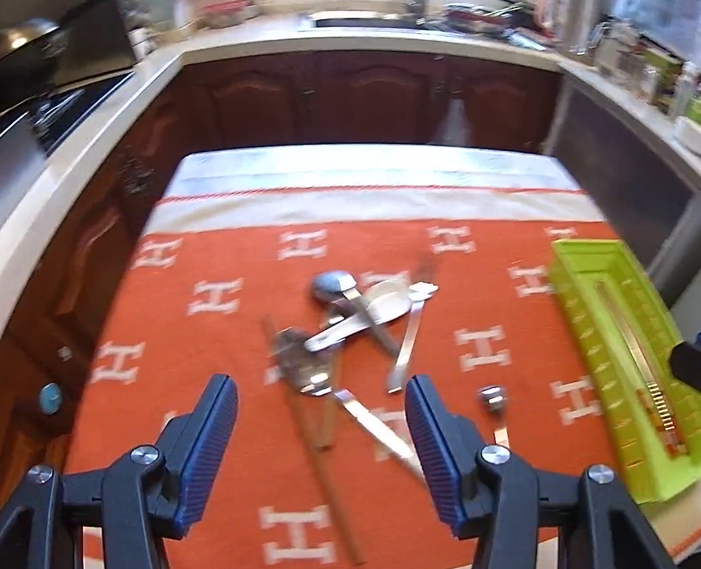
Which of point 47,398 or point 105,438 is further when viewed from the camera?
point 47,398

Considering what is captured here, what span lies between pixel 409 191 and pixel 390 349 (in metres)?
0.251

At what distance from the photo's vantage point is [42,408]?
314mm

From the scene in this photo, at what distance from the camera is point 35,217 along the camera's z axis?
1.010ft

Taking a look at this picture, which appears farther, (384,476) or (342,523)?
(384,476)

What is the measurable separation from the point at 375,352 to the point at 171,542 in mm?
235

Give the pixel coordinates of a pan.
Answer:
(13, 47)

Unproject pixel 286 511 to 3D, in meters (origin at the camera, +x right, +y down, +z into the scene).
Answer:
(-0.044, 0.165, 0.236)

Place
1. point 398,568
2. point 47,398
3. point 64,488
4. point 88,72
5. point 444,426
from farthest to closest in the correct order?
point 88,72
point 47,398
point 398,568
point 444,426
point 64,488

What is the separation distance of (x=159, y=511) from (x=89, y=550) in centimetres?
26.3

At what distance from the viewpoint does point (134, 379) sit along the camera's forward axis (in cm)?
29.6

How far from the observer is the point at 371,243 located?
0.425 m

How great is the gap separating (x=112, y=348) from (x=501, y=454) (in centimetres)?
35.9

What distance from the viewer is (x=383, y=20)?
1040 mm

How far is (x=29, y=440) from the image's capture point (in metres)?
0.280

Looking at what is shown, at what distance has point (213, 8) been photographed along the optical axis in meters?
0.938

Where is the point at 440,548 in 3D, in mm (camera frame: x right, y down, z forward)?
(69, 191, 219)

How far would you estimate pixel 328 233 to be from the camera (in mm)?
434
